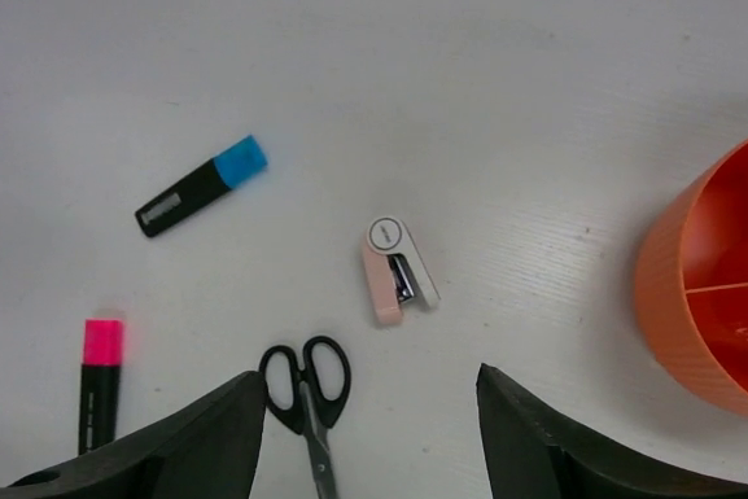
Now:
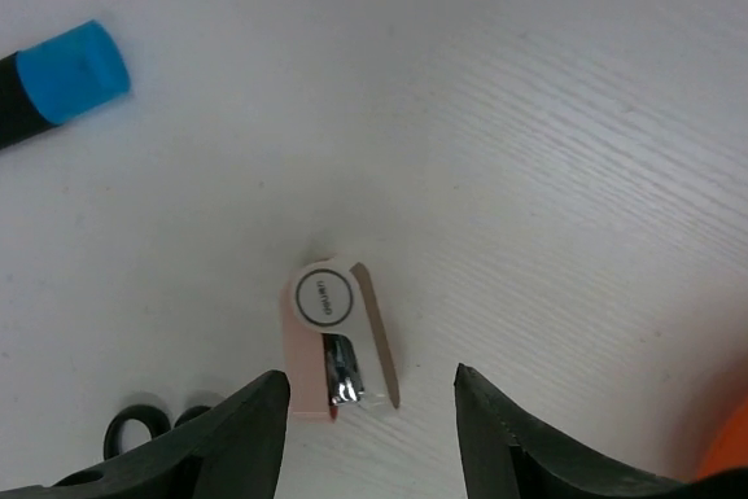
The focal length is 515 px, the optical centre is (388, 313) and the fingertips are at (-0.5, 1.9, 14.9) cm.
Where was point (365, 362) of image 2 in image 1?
[416, 269]
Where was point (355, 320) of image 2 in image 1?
[405, 244]
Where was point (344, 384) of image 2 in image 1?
[405, 287]
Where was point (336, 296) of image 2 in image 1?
[392, 231]
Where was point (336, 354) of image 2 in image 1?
[397, 267]
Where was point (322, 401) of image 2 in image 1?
[393, 300]
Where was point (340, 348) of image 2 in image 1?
[399, 261]
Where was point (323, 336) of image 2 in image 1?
[387, 256]
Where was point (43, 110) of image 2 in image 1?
[227, 180]
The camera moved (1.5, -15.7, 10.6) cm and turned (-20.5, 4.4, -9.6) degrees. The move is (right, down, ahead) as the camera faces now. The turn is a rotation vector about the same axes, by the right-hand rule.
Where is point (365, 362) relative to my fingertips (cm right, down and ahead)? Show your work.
Same point in image 1: (416, 269)
Lens distortion: small
With the camera's turn undone = (416, 269) rotated by (20.5, -4.4, 9.6) degrees = (401, 72)
Shift in y = 72 - 362 = -290 px
Pixels from centre = 72 - 313 = -241 px
Depth = (focal length * move down - pixels from centre * move ahead) / shift = (515 * (-15.7) - (-241) * 10.6) / (-290) = (-8085.5 - (-2554.6)) / (-290) = -5530.9 / (-290) = 19.1 cm
Right of the camera = (x - centre x) * depth / focal length = (365 - 388) * 19.1 / 515 = -0.9 cm
Down from the camera = (y - centre y) * depth / focal length = (362 - 313) * 19.1 / 515 = 1.8 cm
Offset = (right, down, depth) - fingertips = (-0.9, 1.8, 19.1) - (-0.5, 1.9, 14.9) = (-0.4, -0.1, 4.2) cm
If I closed now, would that point be between the fingertips? no
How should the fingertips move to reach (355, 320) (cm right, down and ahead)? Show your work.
Same point in image 1: (405, 244)
Lens distortion: small
With the camera's turn undone = (405, 244) rotated by (20.5, -4.4, 9.6) degrees = (394, 40)
Shift in y = 40 - 320 = -280 px
Pixels from centre = 40 - 313 = -273 px
Depth = (focal length * move down - pixels from centre * move ahead) / shift = (515 * (-15.7) - (-273) * 10.6) / (-280) = (-8085.5 - (-2893.8)) / (-280) = -5191.7 / (-280) = 18.5 cm
Right of the camera = (x - centre x) * depth / focal length = (355 - 388) * 18.5 / 515 = -1.2 cm
Down from the camera = (y - centre y) * depth / focal length = (320 - 313) * 18.5 / 515 = 0.3 cm
Offset = (right, down, depth) - fingertips = (-1.2, 0.3, 18.5) - (-0.5, 1.9, 14.9) = (-0.7, -1.6, 3.6) cm
If I closed now, would that point be between the fingertips? no
